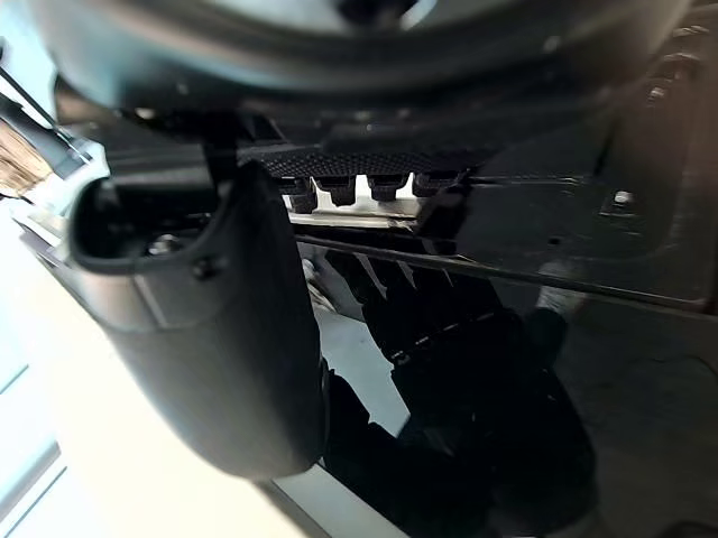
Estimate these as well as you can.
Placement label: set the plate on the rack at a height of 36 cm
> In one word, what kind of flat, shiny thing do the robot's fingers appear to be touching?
Panel
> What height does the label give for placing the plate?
The label gives a height of 36 cm.
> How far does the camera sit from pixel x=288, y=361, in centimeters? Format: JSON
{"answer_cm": 6.3}
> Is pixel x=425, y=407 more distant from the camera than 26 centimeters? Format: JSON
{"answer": false}
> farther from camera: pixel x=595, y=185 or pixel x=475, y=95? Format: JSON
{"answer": "pixel x=595, y=185"}
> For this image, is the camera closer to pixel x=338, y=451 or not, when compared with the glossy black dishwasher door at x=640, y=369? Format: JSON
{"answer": true}
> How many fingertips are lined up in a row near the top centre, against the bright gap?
There are four fingertips in the row.
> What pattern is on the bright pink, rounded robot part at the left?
It's plain black, not pink.
